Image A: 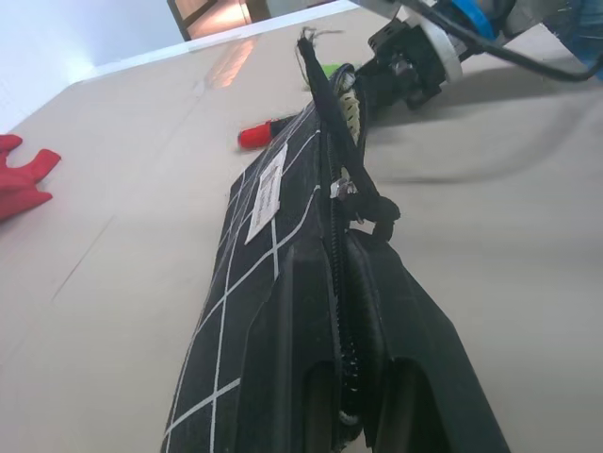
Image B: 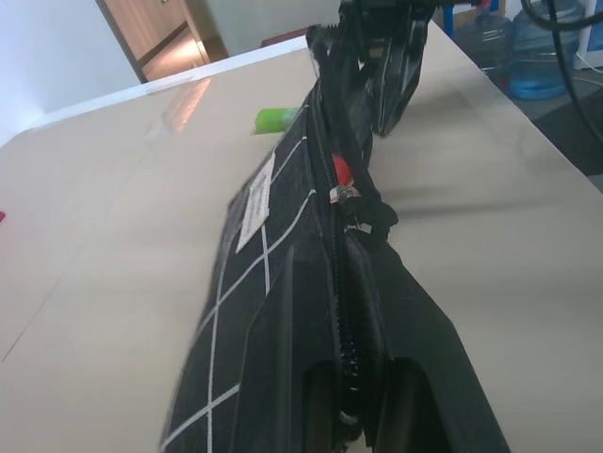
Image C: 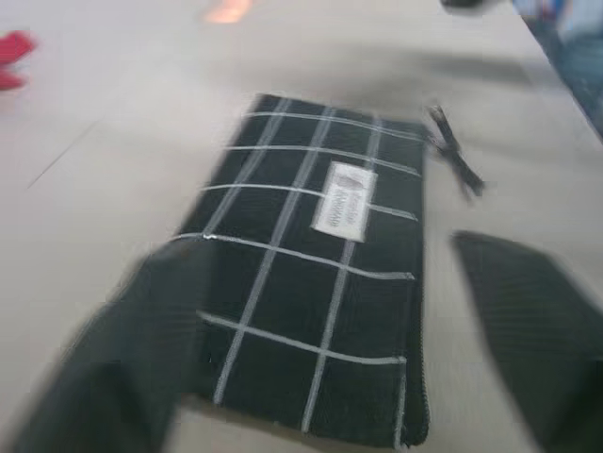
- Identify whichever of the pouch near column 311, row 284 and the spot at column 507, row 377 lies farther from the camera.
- the pouch near column 311, row 284
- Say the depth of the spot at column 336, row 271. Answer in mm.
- approx. 166 millimetres
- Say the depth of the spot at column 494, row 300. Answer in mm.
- approx. 80 millimetres
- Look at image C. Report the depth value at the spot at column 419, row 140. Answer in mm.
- approx. 252 millimetres
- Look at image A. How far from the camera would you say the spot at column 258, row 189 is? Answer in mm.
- approx. 172 millimetres
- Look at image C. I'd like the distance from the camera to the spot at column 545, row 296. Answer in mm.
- approx. 67 millimetres
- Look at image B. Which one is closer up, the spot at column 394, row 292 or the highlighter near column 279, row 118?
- the spot at column 394, row 292
